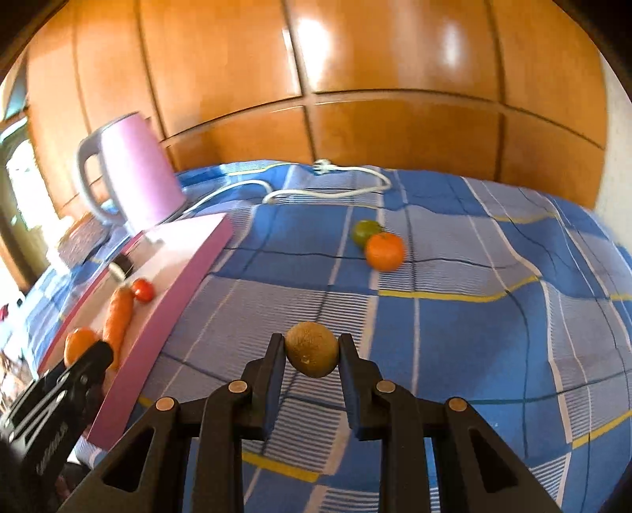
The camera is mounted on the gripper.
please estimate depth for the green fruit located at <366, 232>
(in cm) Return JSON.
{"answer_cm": 24.3}
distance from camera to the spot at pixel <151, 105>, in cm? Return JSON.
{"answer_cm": 41.0}
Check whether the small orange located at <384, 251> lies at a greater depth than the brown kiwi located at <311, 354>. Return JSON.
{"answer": true}
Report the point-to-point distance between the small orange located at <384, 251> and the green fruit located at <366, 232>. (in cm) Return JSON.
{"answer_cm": 3.9}
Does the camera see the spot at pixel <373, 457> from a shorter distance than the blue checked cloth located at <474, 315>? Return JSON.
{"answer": true}
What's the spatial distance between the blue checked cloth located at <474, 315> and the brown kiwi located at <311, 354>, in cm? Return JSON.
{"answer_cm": 15.0}
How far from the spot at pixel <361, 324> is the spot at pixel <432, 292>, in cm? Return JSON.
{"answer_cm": 7.4}
